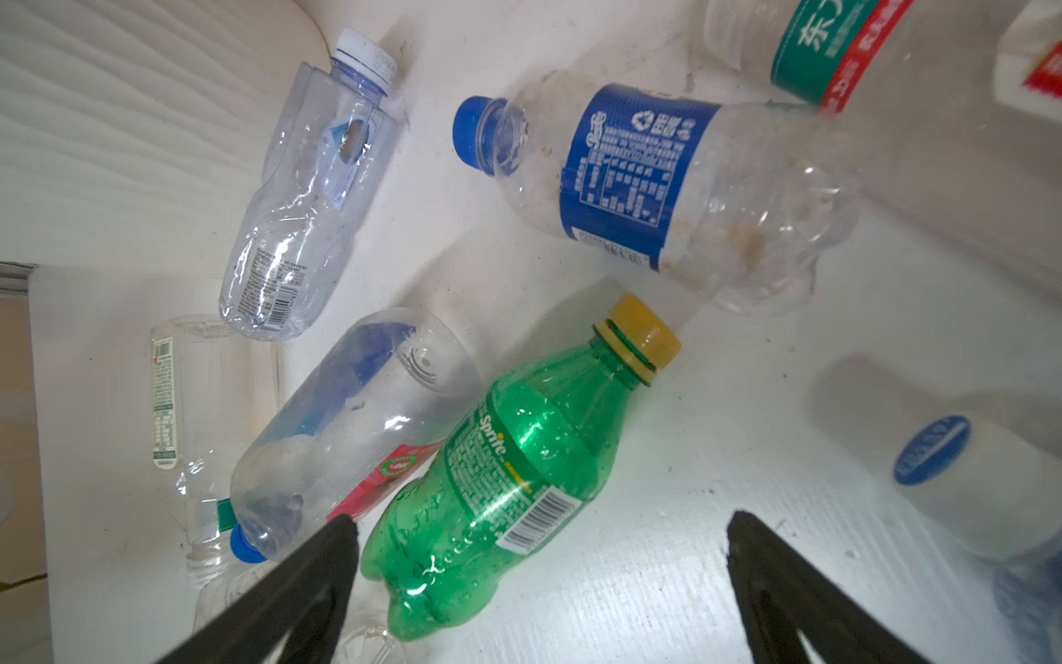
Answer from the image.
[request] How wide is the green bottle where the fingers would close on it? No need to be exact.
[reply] 6 cm
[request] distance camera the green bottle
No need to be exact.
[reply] 14 cm
